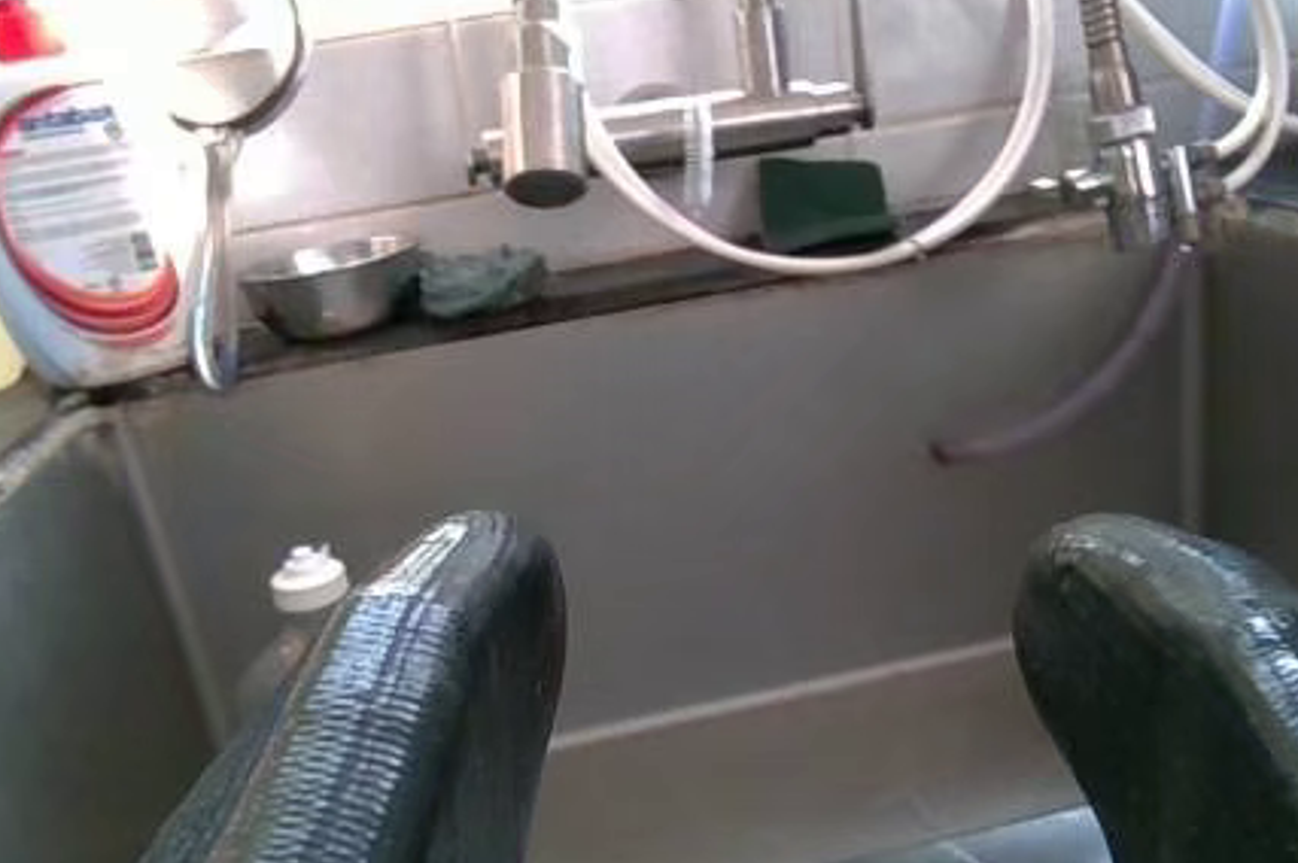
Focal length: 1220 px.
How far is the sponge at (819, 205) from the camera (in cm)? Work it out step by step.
Real size ≈ 6.1 cm
Endpoints: (761, 205), (886, 205)
Size in the image = 886 − 761 = 125 px
Distance from the camera = focal length × real size / size in the image = 1220 × 6.1 / 125 = 59.5 cm
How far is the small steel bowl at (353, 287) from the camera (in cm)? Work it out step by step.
Real size ≈ 7.4 cm
Endpoints: (250, 303), (416, 278)
Size in the image = √((416 − 250)² + (303 − 278)²) = 168 px
Distance from the camera = focal length × real size / size in the image = 1220 × 7.4 / 168 = 53.7 cm
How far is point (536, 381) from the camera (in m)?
0.56
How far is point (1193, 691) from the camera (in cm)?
7.4
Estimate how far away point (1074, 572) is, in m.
0.09
